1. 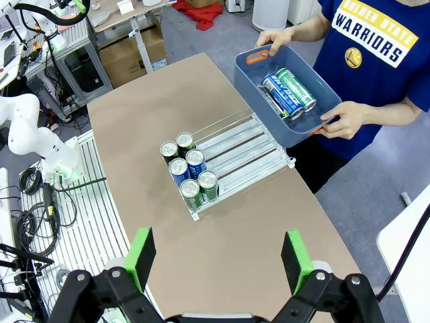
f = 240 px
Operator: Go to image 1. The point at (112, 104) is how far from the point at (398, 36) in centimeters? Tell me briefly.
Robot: They're about 105.4 cm apart.
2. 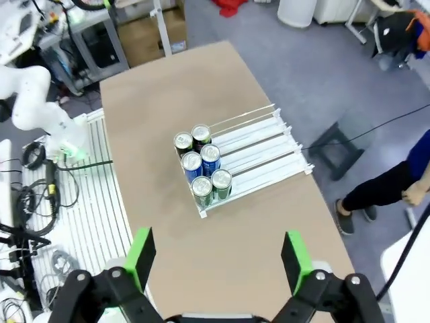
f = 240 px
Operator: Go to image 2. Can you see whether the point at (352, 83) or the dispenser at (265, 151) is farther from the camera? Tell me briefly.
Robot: Looks like the point at (352, 83).
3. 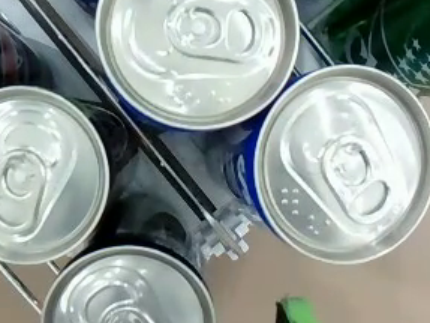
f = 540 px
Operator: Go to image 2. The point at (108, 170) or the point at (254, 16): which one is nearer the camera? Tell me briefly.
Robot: The point at (108, 170) is nearer.
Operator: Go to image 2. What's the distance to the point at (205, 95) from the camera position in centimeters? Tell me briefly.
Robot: The camera is 87.2 cm from the point at (205, 95).
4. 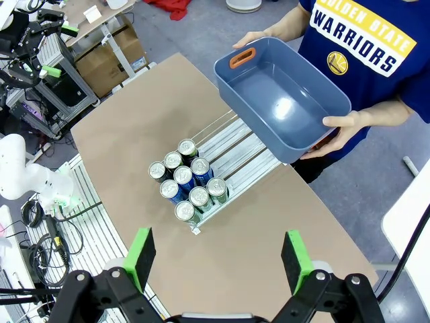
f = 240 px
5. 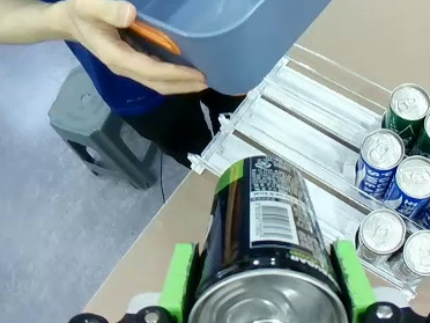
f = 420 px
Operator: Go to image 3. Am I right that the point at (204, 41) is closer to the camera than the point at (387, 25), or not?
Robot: yes
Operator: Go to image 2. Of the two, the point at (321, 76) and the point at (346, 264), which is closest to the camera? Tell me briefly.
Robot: Looks like the point at (346, 264).
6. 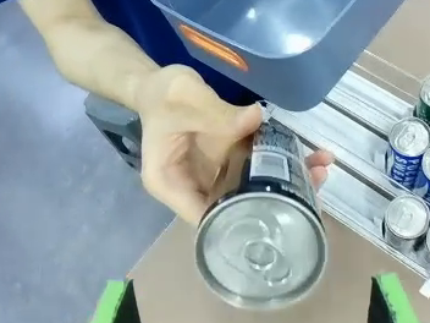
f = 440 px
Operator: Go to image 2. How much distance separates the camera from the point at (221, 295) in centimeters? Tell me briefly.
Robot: Looks like 62.2 cm.
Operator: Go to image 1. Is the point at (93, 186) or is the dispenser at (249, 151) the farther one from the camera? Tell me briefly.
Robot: The point at (93, 186) sits farther back.
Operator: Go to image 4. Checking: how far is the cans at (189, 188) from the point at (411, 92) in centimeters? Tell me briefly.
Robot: Straight line: 64.1 cm.
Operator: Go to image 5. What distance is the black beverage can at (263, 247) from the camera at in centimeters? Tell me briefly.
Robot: It's about 12.0 cm away.
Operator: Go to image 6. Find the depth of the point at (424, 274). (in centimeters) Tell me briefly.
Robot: Close to 54.1 cm.
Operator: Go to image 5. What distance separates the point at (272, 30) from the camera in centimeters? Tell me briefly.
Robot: I'd say 33.9 cm.
